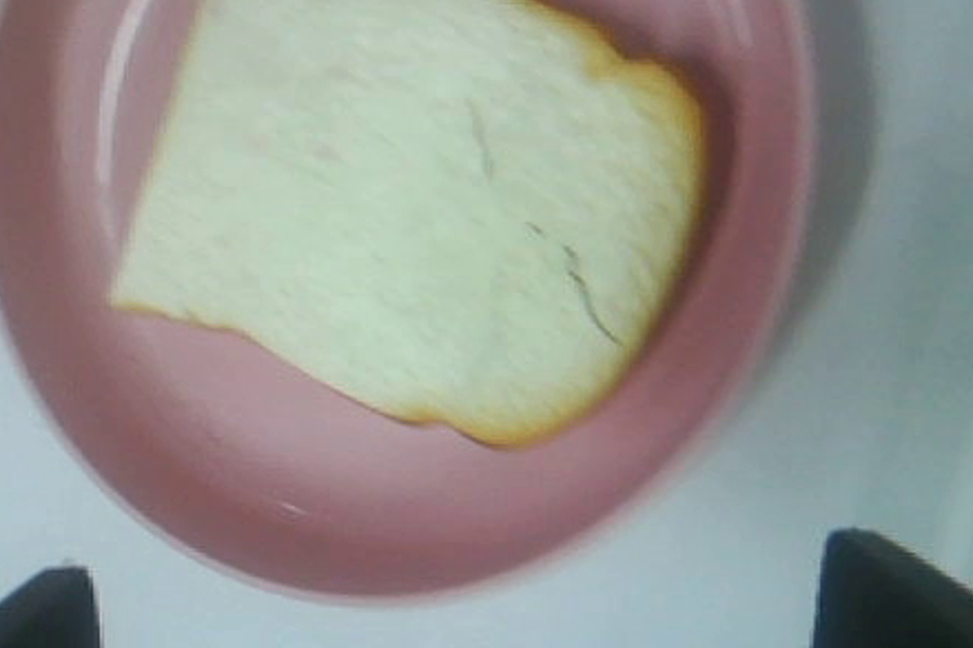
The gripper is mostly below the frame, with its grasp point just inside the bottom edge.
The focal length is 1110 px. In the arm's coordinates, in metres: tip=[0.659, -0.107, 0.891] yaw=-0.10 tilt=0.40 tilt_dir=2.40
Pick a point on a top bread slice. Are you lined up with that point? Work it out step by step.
Top bread slice: at (420, 183)
Going straight down, the gripper lands at: (616, 404)
Offset right in the image: about -0.042 m
Offset up in the image: about 0.049 m
Image right, in the arm's axes = (cos(yaw), sin(yaw)) = (cos(-0.10), sin(-0.10)) = (0.995, -0.100)
Image up, in the arm's axes = (-sin(yaw), cos(yaw)) = (0.100, 0.995)
Move = offset right * image right + offset up * image up = -0.042 * (0.995, -0.100) + 0.049 * (0.100, 0.995) = (-0.037, 0.053) m
New position = tip + move = (0.659, -0.107) + (-0.037, 0.053) = (0.622, -0.054) m
Distance to move = sqrt((-0.037)^2 + 0.053^2) = 0.065 m
Lined up (within 0.02 m)? 0.065 >= 0.02, so no
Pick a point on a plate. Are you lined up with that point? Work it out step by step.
Plate: at (287, 482)
Going straight down, the gripper lands at: (616, 404)
Offset right in the image: about -0.085 m
Offset up in the image: about -0.028 m
Image right, in the arm's axes = (cos(yaw), sin(yaw)) = (cos(-0.10), sin(-0.10)) = (0.995, -0.100)
Image up, in the arm's axes = (-sin(yaw), cos(yaw)) = (0.100, 0.995)
Move = offset right * image right + offset up * image up = -0.085 * (0.995, -0.100) + (-0.028) * (0.100, 0.995) = (-0.087, -0.019) m
New position = tip + move = (0.659, -0.107) + (-0.087, -0.019) = (0.572, -0.126) m
Distance to move = sqrt((-0.087)^2 + (-0.019)^2) = 0.089 m
Lined up (within 0.02 m)? 0.089 >= 0.02, so no
